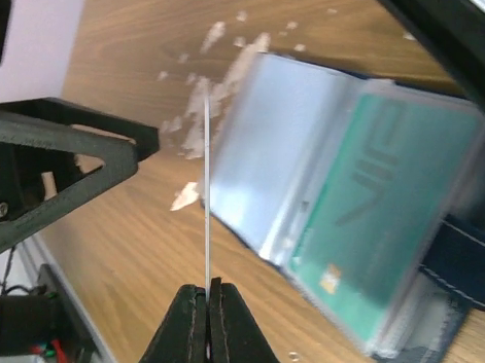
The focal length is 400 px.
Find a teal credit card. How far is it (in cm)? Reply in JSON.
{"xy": [380, 206], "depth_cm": 14.9}
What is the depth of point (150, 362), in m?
0.06
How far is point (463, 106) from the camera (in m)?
0.13
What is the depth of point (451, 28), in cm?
11.6
